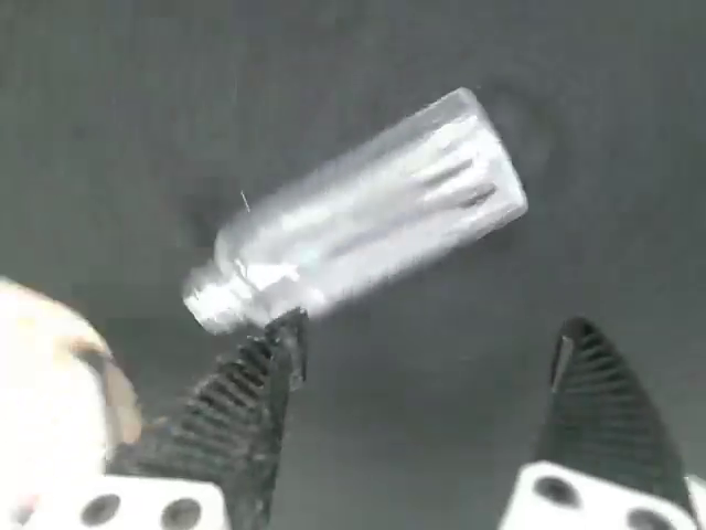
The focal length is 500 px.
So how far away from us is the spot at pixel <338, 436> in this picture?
~23.0 centimetres
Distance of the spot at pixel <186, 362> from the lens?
~21.2 centimetres
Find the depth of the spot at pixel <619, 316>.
~20.3 centimetres
